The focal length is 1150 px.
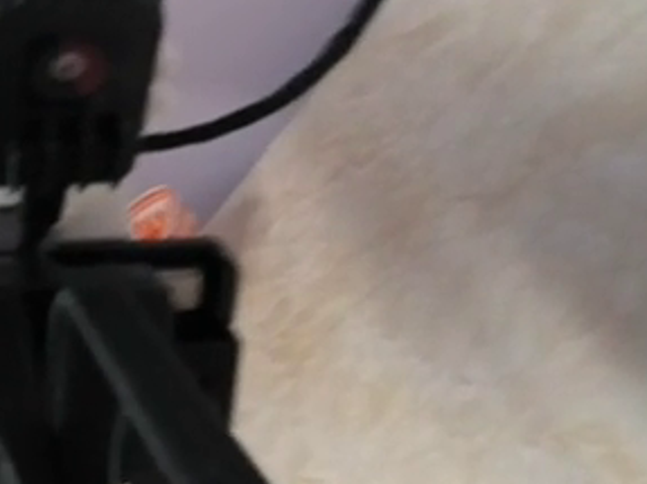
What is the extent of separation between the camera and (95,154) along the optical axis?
229 mm

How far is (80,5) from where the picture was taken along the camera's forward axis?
0.20 m

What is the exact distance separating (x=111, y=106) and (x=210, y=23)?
0.58m

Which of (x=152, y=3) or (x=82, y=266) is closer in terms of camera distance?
(x=152, y=3)

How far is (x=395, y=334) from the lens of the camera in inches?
20.78

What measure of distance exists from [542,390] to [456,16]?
0.984 ft

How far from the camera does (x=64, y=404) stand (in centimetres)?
20.7

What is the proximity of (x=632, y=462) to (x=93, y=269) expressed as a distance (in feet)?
0.66

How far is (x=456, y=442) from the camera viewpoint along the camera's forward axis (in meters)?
0.45

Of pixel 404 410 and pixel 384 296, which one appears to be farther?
pixel 384 296

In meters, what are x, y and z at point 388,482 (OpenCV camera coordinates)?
(0.027, 0.098, 0.466)

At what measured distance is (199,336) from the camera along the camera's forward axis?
0.912 feet

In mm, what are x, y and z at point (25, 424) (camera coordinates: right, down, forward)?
(-57, 35, 215)

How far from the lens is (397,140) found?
63.6 centimetres

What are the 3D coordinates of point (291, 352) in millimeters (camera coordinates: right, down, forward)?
(-16, 57, 597)

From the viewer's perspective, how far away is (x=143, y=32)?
0.21m

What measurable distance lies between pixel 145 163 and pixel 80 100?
58.8cm

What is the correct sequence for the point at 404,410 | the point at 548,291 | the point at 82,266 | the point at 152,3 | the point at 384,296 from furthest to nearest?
1. the point at 384,296
2. the point at 404,410
3. the point at 548,291
4. the point at 82,266
5. the point at 152,3

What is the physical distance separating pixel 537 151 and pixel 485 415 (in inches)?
5.24

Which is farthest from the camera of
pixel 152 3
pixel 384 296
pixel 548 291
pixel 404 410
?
pixel 384 296

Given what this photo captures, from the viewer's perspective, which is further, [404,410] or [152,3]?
[404,410]

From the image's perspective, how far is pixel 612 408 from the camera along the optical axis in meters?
0.39

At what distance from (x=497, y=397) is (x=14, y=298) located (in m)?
0.25
